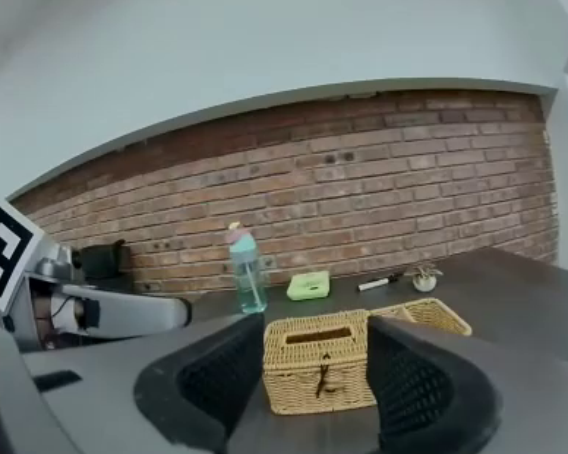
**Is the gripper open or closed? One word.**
Open

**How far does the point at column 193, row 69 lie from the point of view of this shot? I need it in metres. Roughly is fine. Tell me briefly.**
Roughly 0.69 metres.

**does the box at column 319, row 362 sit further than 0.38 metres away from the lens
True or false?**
false

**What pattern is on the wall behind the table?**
The wall has a pattern of reddish-brown bricks in rows with lighter mortar lines.

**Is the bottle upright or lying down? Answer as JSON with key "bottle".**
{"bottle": "upright"}

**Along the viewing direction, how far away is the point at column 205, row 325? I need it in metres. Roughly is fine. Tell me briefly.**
Roughly 0.08 metres.

